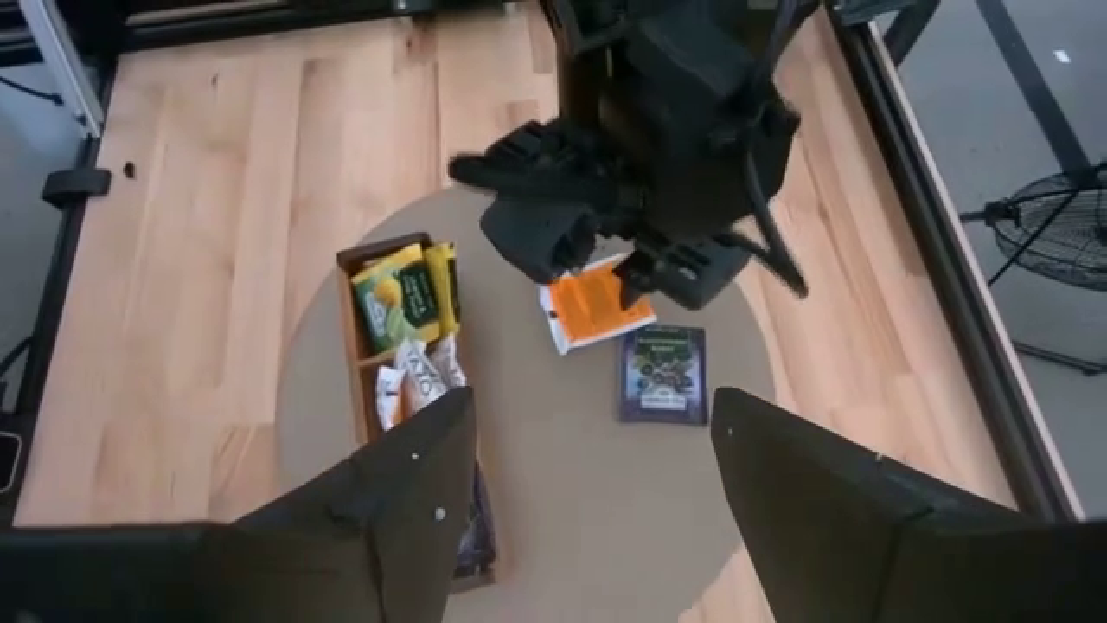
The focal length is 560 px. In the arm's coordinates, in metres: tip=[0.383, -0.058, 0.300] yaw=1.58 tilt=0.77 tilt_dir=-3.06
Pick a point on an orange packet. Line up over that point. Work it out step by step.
Orange packet: pixel (590, 319)
Where the gripper would land: (594, 513)
Error right in the image: about 0.000 m
Error up in the image: about 0.143 m
Image right, in the arm's axes = (cos(yaw), sin(yaw)) = (cos(1.58), sin(1.58)) = (-0.009, 1.000)
Image up, in the arm's axes = (-sin(yaw), cos(yaw)) = (-1.000, -0.009)
Move = error right * image right + error up * image up = 0.000 * (-0.009, 1.000) + 0.143 * (-1.000, -0.009) = (-0.143, -0.001) m
New position = tip + move = (0.383, -0.058) + (-0.143, -0.001) = (0.240, -0.059) m
Distance to move = sqrt((-0.143)^2 + (-0.001)^2) = 0.143 m
Lined up already (within 0.02 m)? 0.143 >= 0.02, so no
